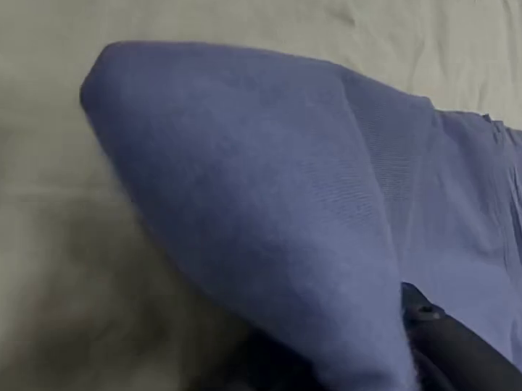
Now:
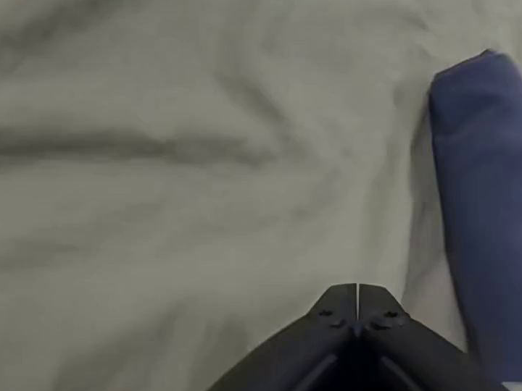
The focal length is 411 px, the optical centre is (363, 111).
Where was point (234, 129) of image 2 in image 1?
[69, 315]
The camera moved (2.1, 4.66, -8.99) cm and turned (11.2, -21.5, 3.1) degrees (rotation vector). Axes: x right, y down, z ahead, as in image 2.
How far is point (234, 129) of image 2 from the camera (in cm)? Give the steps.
Same point in image 1: (69, 315)
Lens distortion: too large to triangulate
Depth by eye ≈ 15.6 cm
